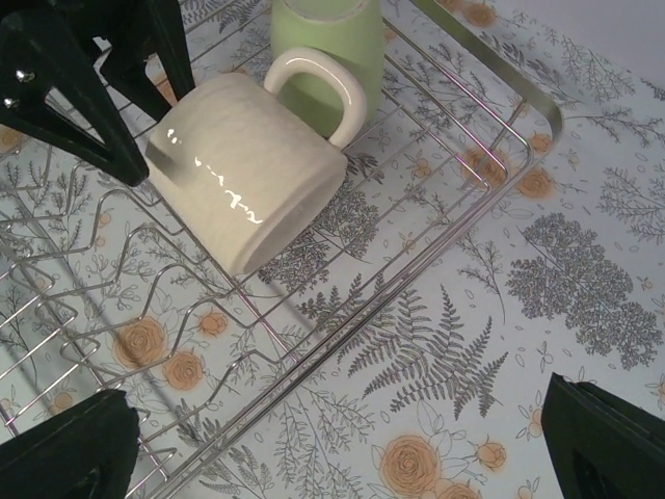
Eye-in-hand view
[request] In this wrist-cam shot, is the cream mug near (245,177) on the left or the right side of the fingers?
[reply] Measured against the claw, the cream mug near (245,177) lies left.
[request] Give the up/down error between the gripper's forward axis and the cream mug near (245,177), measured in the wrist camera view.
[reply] To line the gripper up with the cream mug near (245,177) in its own frame, it must move 0.7 cm up.
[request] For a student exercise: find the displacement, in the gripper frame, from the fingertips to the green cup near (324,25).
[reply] Reaching the green cup near (324,25) means the fingers travel 1.7 cm left, 8.1 cm up and 21.8 cm forward.
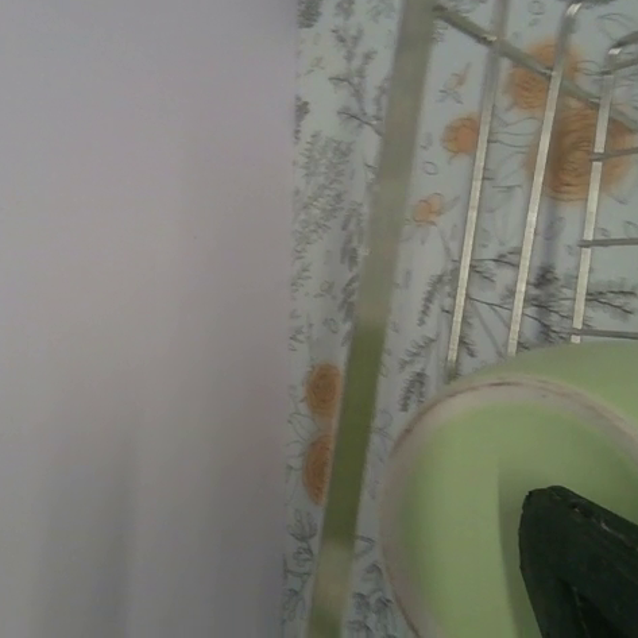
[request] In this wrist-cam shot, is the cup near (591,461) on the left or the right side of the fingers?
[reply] Measured against the claw, the cup near (591,461) lies right.
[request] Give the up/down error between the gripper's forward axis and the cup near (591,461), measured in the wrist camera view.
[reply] To line the gripper up with the cup near (591,461) in its own frame, it must move 1.3 cm up.
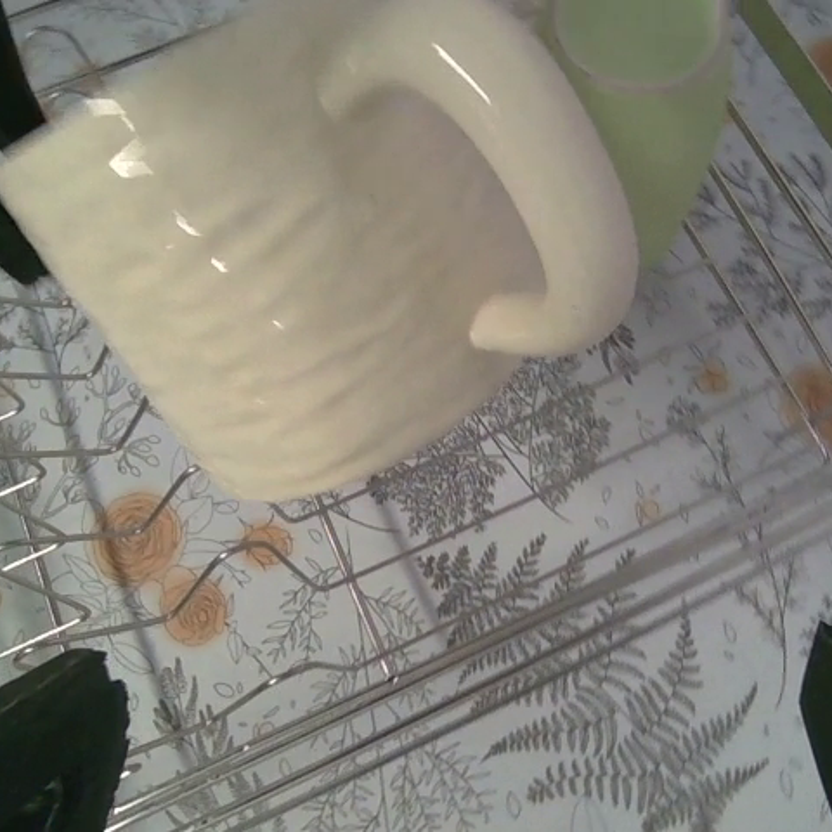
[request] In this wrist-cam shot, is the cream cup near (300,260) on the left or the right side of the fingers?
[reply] Measured against the claw, the cream cup near (300,260) lies left.
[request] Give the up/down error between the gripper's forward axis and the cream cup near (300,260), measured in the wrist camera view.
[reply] To line the gripper up with the cream cup near (300,260) in its own frame, it must move 4.2 cm up.
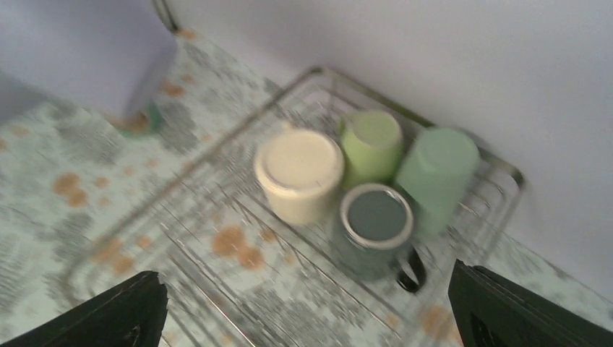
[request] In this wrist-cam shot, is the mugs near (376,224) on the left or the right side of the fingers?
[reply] Measured against the claw, the mugs near (376,224) lies right.
